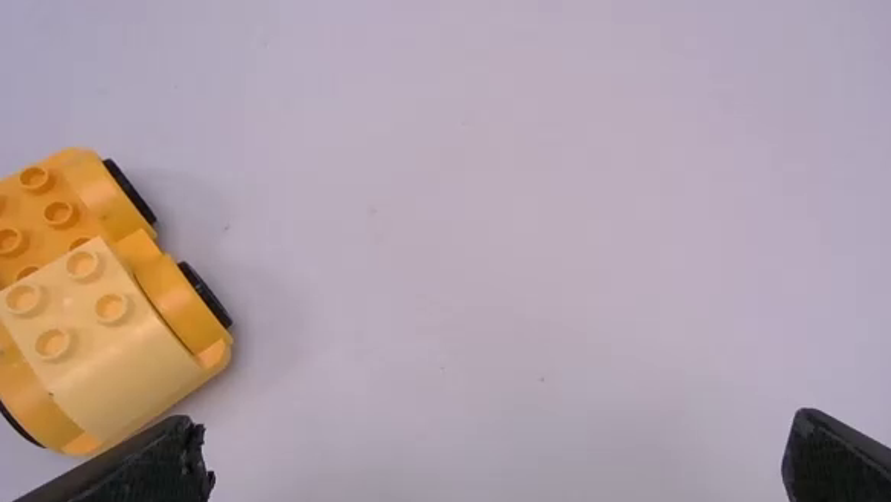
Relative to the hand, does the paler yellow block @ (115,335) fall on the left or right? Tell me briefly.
Pretty sure it's left.
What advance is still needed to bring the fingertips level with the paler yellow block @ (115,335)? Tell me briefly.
About 6.6 centimeters.
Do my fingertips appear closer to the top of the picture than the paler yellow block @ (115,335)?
No.
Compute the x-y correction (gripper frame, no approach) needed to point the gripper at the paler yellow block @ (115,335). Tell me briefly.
Move 10.6 centimeters left and 2.7 centimeters down.
